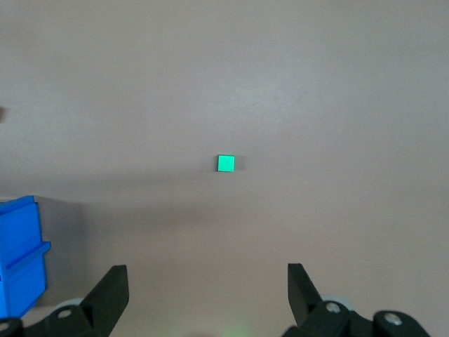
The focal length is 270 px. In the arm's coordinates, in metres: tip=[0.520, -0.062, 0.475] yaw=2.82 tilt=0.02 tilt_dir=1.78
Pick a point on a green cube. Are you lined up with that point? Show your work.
Green cube: pixel (226, 163)
Where the gripper would land: (217, 169)
Error right in the image ≈ 0.020 m
Error up in the image ≈ 0.014 m
Image right, in the arm's axes = (cos(yaw), sin(yaw)) = (cos(2.82), sin(2.82)) = (-0.949, 0.316)
Image up, in the arm's axes = (-sin(yaw), cos(yaw)) = (-0.316, -0.949)
Move = error right * image right + error up * image up = 0.020 * (-0.949, 0.316) + 0.014 * (-0.316, -0.949) = (-0.023, -0.007) m
Goal = tip + move = (0.520, -0.062) + (-0.023, -0.007) = (0.497, -0.069) m
Distance to move = sqrt((-0.023)^2 + (-0.007)^2) = 0.024 m
Lined up (within 0.02 m)? 0.024 >= 0.02, so no
